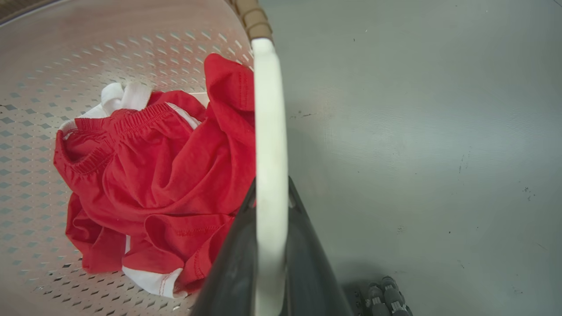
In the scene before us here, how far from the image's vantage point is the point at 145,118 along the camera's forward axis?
195mm

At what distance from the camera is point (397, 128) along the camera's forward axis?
1.079 feet

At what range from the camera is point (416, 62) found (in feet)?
0.970

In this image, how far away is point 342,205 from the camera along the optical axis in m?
0.349

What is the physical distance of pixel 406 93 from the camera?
302 mm
